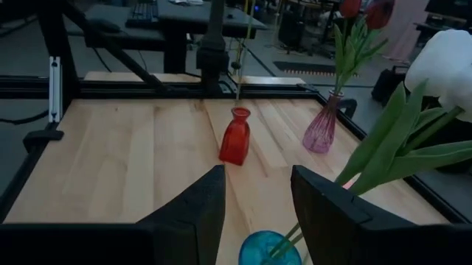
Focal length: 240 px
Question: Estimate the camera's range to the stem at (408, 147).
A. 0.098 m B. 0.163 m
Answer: B

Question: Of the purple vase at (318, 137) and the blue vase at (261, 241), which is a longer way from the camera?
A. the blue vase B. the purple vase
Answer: B

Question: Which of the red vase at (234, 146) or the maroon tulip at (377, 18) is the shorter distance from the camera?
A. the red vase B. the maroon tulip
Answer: B

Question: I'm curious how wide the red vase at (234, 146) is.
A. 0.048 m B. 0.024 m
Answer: A

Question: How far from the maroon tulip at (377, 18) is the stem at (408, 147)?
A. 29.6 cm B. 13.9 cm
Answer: A

